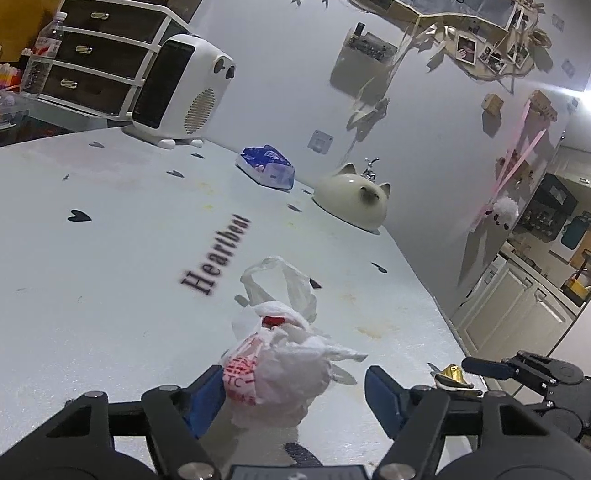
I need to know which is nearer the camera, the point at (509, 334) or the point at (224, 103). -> the point at (224, 103)
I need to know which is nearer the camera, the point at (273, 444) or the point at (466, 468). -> the point at (466, 468)
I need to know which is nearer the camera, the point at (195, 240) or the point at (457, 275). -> the point at (195, 240)
